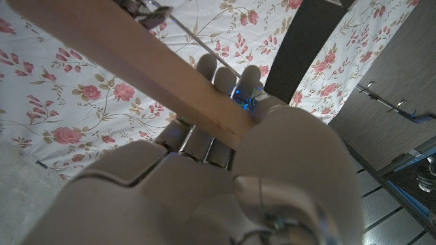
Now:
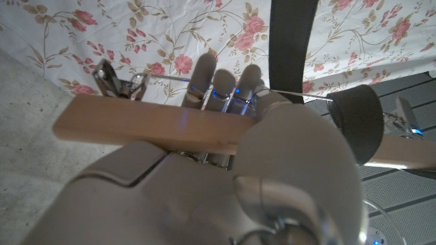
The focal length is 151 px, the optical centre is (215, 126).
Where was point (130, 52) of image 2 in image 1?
[58, 69]
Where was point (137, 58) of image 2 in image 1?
[66, 77]
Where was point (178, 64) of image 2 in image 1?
[118, 91]
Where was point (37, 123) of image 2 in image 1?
out of view
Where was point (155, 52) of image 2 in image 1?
[92, 75]
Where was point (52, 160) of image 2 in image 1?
out of view
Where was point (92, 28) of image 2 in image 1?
[6, 35]
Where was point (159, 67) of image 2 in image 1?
[94, 90]
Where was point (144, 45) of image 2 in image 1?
[78, 66]
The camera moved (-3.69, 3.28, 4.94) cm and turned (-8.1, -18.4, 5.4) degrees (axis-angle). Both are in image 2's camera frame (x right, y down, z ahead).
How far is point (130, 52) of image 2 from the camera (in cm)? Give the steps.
In image 1: (58, 69)
Lens distortion: small, but non-square pixels can throw off triangulation
Depth ≈ 44.3 cm
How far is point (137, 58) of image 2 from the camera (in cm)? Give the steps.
In image 1: (66, 77)
Lens distortion: small, but non-square pixels can throw off triangulation
Depth ≈ 46.0 cm
